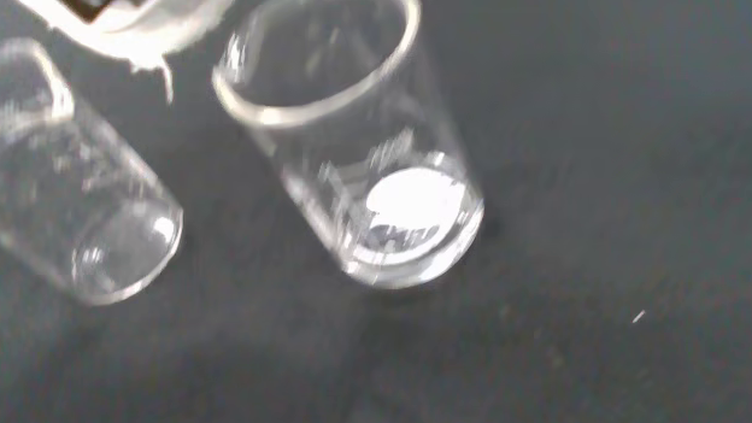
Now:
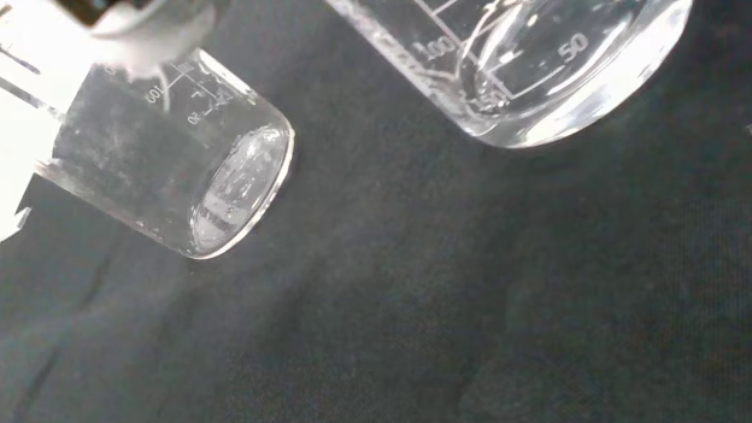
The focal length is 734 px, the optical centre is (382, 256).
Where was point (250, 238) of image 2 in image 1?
[142, 295]
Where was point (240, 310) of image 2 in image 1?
[140, 353]
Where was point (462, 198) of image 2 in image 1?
[334, 306]
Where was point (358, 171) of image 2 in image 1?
[248, 265]
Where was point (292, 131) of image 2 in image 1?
[181, 215]
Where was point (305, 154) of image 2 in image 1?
[194, 238]
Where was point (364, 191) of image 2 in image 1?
[254, 282]
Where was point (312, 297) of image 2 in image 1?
[213, 353]
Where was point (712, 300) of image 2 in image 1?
[479, 396]
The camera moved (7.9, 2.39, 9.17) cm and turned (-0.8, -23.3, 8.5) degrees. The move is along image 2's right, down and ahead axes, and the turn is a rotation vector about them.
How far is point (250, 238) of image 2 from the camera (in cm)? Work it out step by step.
Same point in image 1: (142, 295)
Lens distortion: small
Without the rotation = (142, 295) rotated by (0.8, 23.3, -8.5) degrees = (455, 295)
Parallax in x = 455 - 250 = 205 px
Pixels from centre = 455 - 382 = 73 px
Depth = (focal length * move right - pixels from centre * move ahead) / parallax = (734 * 7.9 - 73 * 9.17) / 205 = (5798.6 - 669.41) / 205 = 5129.19 / 205 = 25.0 cm
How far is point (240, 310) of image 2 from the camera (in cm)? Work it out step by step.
Same point in image 1: (140, 353)
Lens distortion: small
Without the rotation = (140, 353) rotated by (0.8, 23.3, -8.5) degrees = (461, 350)
Parallax in x = 461 - 240 = 221 px
Pixels from centre = 461 - 382 = 79 px
Depth = (focal length * move right - pixels from centre * move ahead) / parallax = (734 * 7.9 - 79 * 9.17) / 221 = (5798.6 - 724.43) / 221 = 5074.17 / 221 = 23.0 cm
